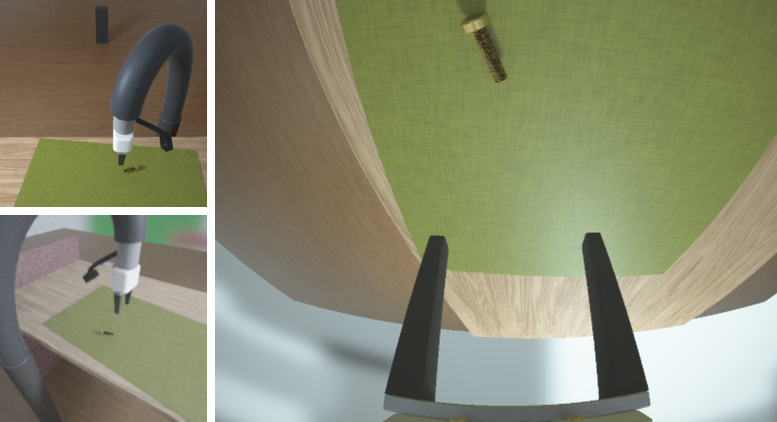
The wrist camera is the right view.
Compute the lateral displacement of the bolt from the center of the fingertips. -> 18 millimeters left or so.
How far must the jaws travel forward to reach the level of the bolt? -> Still 114 millimeters.
